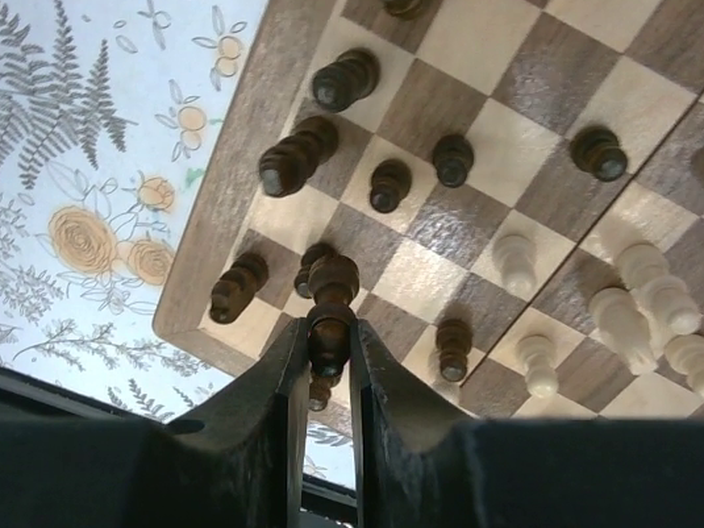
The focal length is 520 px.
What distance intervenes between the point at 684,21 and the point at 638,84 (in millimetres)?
21

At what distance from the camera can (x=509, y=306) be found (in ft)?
0.707

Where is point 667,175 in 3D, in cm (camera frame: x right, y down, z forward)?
(11.1, -3.1, 18.3)

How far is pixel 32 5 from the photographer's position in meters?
0.220

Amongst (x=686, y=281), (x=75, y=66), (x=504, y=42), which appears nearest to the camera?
(x=504, y=42)

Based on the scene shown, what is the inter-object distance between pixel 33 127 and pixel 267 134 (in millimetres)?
131

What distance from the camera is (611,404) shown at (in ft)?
0.750

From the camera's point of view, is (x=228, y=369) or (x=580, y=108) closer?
(x=580, y=108)

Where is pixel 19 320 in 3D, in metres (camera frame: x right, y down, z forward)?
(-0.203, 0.034, 0.303)

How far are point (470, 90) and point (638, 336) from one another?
103 millimetres

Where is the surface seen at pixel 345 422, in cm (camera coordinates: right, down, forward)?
(-0.3, 8.0, 26.1)

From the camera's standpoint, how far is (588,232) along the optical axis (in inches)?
7.74

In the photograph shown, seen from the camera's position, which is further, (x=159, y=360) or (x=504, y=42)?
(x=159, y=360)

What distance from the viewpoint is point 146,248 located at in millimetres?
265

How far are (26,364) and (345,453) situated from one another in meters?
0.210

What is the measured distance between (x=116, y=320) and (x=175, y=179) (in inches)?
3.93

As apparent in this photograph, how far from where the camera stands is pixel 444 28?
0.575ft

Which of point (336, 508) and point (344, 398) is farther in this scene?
point (336, 508)

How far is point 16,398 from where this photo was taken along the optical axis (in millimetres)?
338

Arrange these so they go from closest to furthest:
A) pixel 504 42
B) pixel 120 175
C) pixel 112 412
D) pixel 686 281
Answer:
1. pixel 504 42
2. pixel 686 281
3. pixel 120 175
4. pixel 112 412

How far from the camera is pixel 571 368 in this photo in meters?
0.224

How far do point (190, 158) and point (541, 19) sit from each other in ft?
0.515

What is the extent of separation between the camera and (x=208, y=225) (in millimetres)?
224
